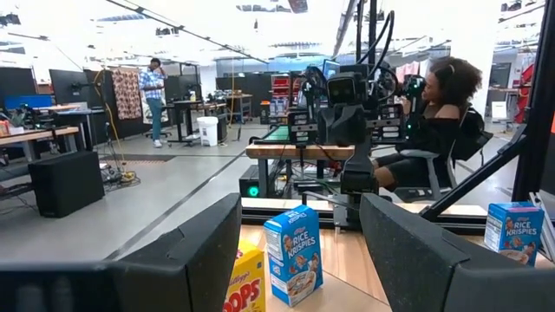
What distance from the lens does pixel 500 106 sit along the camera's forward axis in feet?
15.540

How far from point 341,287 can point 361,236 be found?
25.4 centimetres

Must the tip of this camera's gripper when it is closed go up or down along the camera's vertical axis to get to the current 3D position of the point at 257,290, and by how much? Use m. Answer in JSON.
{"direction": "down", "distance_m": 0.137}

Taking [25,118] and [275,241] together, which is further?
[25,118]

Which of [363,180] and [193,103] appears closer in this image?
[363,180]

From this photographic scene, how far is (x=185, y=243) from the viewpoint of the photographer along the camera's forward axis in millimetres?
65

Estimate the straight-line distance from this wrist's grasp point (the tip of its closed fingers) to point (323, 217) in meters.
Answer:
0.668

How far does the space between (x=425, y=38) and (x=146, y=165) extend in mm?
5224

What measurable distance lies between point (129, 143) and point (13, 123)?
9.691ft

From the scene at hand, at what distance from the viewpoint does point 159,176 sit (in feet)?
13.484

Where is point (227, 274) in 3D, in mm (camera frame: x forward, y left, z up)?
(87, 16, -36)

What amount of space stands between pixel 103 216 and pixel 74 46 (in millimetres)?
3761

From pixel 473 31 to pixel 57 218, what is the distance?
6228 mm

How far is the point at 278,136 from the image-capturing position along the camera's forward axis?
207.7cm

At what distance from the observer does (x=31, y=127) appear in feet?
9.853

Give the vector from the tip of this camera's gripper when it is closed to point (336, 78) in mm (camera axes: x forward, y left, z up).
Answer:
(347, -84, 149)

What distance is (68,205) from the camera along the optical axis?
2.932 meters

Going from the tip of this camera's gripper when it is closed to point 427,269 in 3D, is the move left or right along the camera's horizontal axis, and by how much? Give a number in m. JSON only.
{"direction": "right", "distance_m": 0.026}

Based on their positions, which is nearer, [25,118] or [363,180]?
[363,180]

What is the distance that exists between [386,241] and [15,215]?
4046 millimetres

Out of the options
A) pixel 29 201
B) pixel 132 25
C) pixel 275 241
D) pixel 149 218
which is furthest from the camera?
pixel 132 25

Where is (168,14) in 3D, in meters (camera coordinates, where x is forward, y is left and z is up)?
(5.120, 2.031, 2.646)

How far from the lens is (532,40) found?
4646 millimetres

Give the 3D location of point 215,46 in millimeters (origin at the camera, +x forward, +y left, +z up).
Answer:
(5453, 1241, 2179)

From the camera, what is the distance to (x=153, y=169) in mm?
4462

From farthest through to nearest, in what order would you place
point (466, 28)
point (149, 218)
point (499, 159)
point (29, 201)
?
1. point (466, 28)
2. point (29, 201)
3. point (149, 218)
4. point (499, 159)

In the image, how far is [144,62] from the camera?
545.0 centimetres
